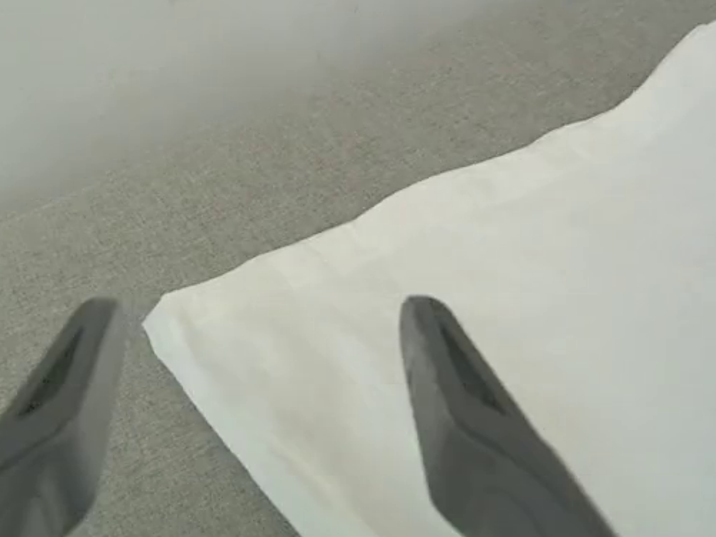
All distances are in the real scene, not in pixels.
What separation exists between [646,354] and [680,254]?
49 millimetres

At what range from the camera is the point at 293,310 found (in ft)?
0.862

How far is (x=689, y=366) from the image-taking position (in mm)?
250

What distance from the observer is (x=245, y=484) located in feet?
0.735

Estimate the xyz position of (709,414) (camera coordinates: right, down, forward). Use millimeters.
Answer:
(112, 47, 240)

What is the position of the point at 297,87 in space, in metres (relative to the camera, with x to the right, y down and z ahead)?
(-0.041, -0.123, 0.472)

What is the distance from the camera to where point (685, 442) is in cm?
23.4

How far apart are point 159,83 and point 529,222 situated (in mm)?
247

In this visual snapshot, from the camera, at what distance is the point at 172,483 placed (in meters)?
0.225

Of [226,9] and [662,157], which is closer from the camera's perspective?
[662,157]

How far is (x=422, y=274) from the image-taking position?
0.271 metres

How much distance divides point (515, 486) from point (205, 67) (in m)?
0.393

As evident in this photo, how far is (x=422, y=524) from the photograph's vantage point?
217 mm

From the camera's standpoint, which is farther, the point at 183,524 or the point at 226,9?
the point at 226,9

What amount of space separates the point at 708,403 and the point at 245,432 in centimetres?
15.1

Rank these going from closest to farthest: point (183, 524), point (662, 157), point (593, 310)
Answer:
point (183, 524) < point (593, 310) < point (662, 157)

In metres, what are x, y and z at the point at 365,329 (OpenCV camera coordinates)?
(0.002, 0.022, 0.257)

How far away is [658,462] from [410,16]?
33.9cm

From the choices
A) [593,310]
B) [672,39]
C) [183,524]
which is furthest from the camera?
[672,39]

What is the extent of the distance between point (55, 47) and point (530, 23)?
0.261 meters

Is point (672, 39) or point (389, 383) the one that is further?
point (672, 39)

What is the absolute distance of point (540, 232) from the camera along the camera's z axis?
0.284 m

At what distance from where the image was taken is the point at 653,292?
0.268 m
